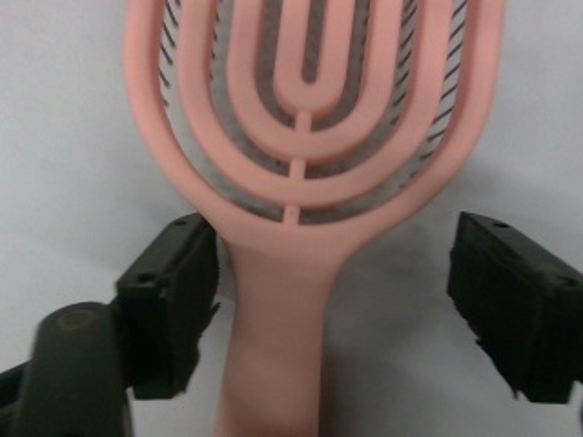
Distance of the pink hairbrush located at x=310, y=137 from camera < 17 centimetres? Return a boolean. true
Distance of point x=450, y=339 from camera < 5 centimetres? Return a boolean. false
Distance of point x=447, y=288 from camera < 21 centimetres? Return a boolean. true
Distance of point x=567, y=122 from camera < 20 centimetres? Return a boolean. true
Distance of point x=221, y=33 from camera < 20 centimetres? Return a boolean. true
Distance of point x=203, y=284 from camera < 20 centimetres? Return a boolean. true
